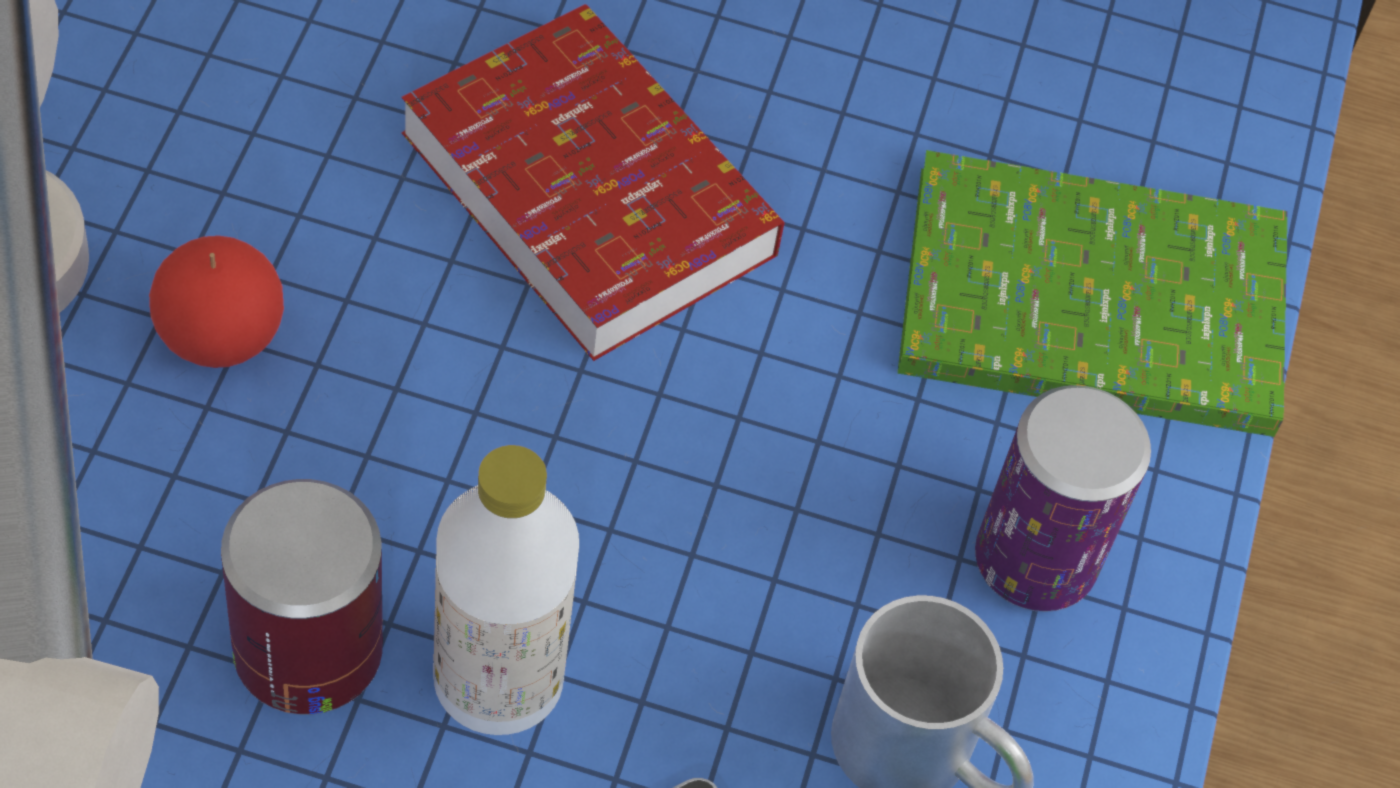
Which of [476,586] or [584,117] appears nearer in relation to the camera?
[476,586]

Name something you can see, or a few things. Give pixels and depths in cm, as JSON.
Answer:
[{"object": "book", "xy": [1097, 292], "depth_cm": 146.6}, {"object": "bottle", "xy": [504, 596], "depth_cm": 119.1}]

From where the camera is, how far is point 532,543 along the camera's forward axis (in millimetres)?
1180

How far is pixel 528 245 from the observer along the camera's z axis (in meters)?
1.429

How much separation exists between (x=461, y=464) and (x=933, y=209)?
0.308 metres

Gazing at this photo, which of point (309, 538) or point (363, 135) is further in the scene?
point (363, 135)

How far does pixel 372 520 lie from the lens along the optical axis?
1243 millimetres

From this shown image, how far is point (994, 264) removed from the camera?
57.88 inches

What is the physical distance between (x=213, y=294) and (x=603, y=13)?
33.2cm

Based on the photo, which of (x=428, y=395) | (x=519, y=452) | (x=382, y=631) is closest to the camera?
(x=519, y=452)

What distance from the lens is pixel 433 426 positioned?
140.0 centimetres

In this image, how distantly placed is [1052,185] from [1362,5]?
11.35 inches

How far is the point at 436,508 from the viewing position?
1.373 meters

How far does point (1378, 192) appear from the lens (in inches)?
94.03

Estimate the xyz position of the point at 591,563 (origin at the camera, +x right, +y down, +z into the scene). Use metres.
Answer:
(-0.056, 0.087, 1.364)

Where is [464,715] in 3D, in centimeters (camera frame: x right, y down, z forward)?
(-11.5, 15.8, 129.8)

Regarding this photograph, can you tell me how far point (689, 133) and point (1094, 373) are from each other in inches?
10.30

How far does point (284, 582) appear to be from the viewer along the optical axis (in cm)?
121.8
